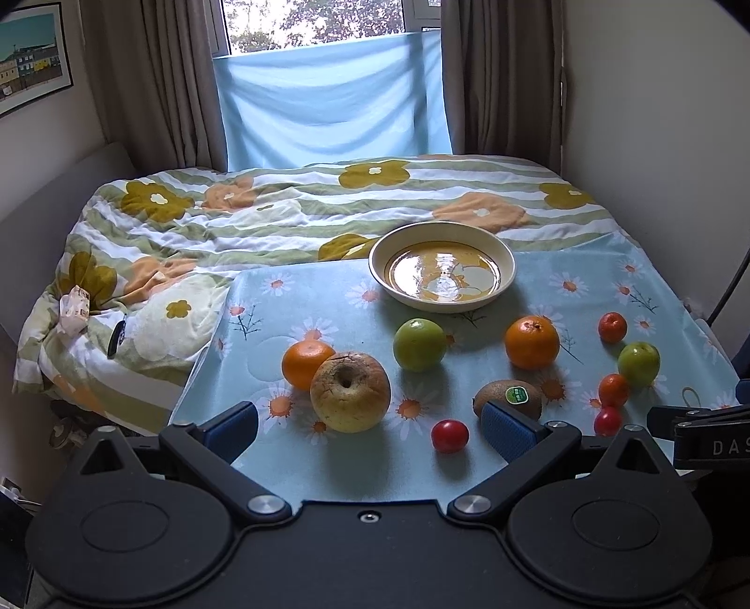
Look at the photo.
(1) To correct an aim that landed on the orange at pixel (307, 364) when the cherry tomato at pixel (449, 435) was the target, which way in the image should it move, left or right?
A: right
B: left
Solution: A: right
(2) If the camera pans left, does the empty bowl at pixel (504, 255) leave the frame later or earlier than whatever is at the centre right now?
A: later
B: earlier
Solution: B: earlier
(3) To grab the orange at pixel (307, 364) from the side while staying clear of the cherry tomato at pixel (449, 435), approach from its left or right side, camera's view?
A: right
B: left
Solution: B: left
